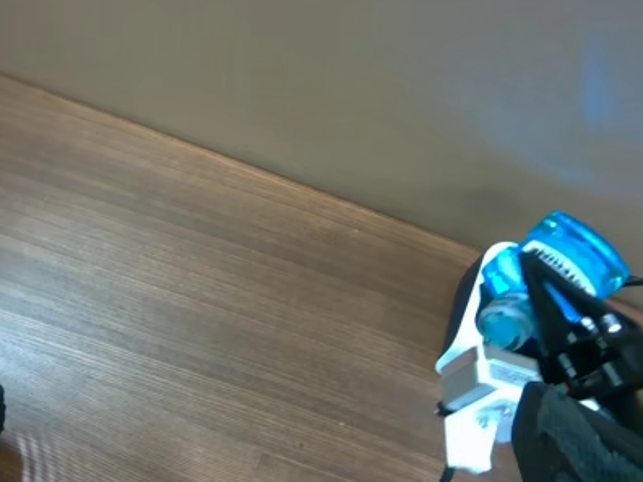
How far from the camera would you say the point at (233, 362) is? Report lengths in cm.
48.3 cm
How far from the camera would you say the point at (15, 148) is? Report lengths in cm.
54.6 cm
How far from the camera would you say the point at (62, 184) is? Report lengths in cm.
53.7 cm
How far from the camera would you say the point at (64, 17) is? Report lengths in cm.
50.3 cm
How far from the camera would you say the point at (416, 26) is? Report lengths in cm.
42.1 cm
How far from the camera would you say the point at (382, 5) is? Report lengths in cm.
41.3 cm
